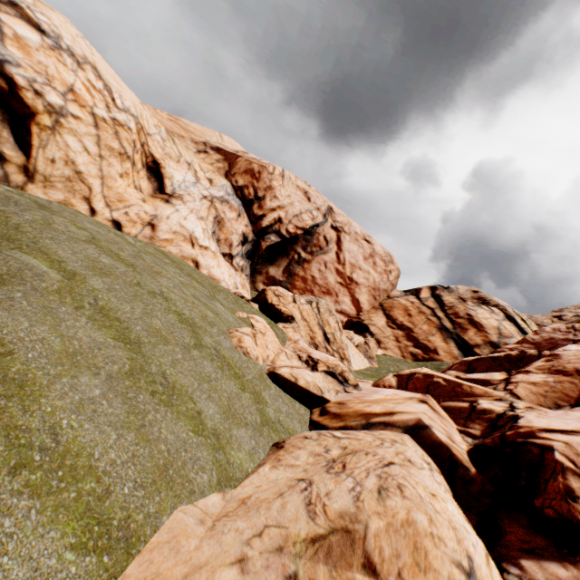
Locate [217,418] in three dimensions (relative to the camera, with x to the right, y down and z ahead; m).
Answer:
(-2.06, 3.66, 8.28)

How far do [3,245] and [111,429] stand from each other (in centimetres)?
746

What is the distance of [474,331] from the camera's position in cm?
3281

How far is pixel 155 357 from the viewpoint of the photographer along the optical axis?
859 centimetres

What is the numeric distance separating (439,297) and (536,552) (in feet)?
114

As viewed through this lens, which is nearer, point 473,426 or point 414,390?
point 473,426

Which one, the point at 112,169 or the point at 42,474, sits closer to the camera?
the point at 42,474

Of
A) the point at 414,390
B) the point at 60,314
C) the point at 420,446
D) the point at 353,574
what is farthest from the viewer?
the point at 414,390

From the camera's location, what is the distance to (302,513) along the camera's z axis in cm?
531

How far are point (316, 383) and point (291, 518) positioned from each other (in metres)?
8.05

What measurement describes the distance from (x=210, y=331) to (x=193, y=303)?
194 centimetres

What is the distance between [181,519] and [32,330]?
5.34 m

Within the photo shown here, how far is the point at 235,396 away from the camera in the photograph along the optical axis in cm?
966

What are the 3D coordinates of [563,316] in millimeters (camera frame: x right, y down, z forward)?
(39219, 3837, 41625)

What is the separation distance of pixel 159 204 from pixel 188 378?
1891cm

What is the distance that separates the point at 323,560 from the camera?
15.2ft

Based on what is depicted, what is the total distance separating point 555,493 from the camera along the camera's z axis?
688 centimetres

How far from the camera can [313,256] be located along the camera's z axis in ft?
118

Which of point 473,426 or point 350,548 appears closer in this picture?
point 350,548

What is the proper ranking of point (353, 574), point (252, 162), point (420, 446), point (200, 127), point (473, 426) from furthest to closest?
point (200, 127) > point (252, 162) > point (473, 426) > point (420, 446) > point (353, 574)

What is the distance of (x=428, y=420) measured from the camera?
10.4 metres

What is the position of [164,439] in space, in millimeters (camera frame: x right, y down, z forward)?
(-2844, 3378, 6570)

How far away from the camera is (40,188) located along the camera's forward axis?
15.8 metres
